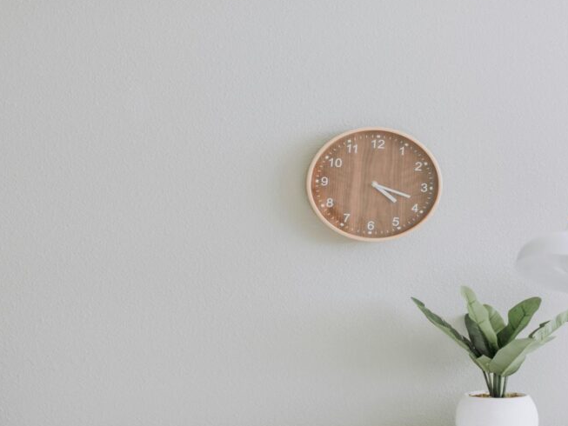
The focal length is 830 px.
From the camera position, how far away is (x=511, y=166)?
1.91 m

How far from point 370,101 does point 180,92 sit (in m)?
0.44

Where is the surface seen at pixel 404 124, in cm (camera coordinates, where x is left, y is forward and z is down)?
(-28, 193, -21)

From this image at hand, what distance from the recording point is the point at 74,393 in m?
1.93

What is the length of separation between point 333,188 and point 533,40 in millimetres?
588

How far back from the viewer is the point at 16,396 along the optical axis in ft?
6.36

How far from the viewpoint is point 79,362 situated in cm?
194

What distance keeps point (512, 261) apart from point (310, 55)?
0.67m

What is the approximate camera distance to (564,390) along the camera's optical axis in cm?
189

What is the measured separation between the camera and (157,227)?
1.94 m

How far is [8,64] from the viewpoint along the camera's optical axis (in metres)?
1.97

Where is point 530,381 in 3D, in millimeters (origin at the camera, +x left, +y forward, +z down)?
(-569, 1888, 390)

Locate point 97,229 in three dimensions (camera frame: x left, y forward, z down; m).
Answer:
(0.43, 1.95, 0.04)

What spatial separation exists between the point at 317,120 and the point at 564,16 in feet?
2.07

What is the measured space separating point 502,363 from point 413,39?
30.4 inches

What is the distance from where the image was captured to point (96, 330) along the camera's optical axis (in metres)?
1.94

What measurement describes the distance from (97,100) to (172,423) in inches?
30.1

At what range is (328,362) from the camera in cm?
192
